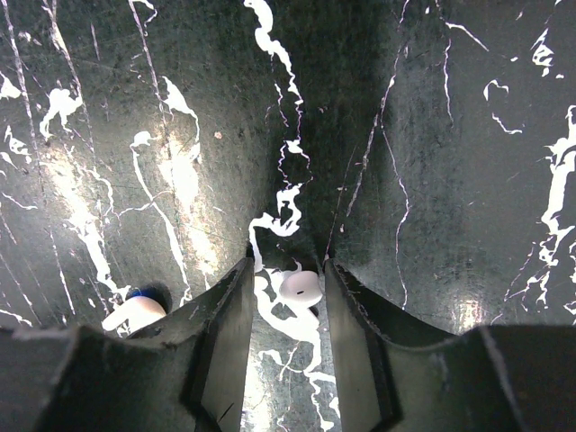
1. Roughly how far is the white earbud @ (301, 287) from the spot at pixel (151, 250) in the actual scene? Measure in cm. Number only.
6.5
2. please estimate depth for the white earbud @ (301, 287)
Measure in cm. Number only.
14.4
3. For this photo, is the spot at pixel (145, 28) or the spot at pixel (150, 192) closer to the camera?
spot at pixel (145, 28)
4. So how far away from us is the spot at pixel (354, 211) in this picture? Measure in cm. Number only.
14.1
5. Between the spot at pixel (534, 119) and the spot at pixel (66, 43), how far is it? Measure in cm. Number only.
16.5
